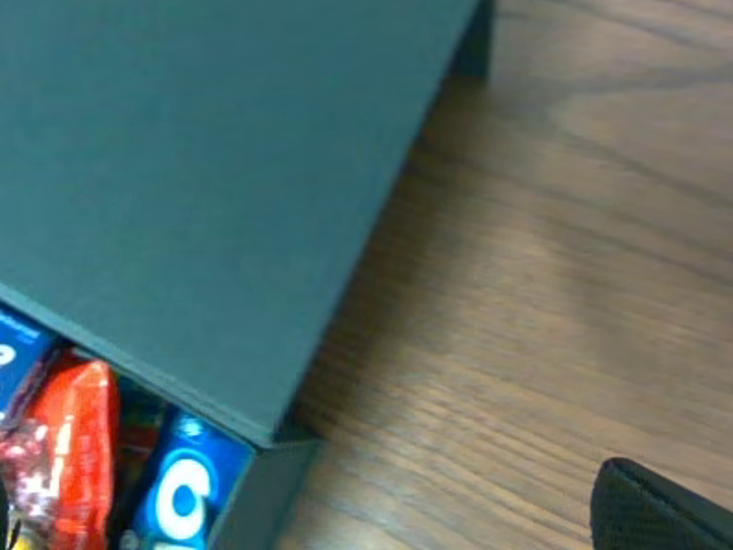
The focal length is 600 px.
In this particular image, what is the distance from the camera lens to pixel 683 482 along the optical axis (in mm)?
237

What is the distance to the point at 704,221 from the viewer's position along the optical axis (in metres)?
0.256

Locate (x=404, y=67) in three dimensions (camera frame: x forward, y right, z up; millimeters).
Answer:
(201, 12, 68)

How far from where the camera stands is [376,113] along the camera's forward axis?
0.199 metres

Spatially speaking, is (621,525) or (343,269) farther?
(343,269)

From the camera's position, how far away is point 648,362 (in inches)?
9.76

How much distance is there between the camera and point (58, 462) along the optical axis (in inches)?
8.12

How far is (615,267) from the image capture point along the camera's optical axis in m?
0.258

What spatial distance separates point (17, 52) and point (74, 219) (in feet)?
0.268

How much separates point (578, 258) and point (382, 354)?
90 mm

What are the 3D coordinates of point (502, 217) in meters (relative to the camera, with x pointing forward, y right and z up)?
(0.269, 0.057, 0.025)

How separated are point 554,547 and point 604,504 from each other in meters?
0.163

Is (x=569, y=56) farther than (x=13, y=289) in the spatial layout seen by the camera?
Yes

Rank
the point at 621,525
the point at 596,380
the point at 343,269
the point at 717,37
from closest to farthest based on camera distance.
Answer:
the point at 621,525, the point at 343,269, the point at 596,380, the point at 717,37

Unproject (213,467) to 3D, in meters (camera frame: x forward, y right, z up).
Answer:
(0.225, -0.059, -0.074)

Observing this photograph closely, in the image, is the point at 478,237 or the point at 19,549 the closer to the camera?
the point at 19,549

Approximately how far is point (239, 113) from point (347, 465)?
0.493 feet

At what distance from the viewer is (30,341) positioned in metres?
0.210

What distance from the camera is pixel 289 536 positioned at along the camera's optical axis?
253mm

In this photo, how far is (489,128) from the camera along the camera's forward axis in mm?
279

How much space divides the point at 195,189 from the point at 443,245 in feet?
0.377

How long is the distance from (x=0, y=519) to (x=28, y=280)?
139mm

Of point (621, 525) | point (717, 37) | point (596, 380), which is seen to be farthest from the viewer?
point (717, 37)
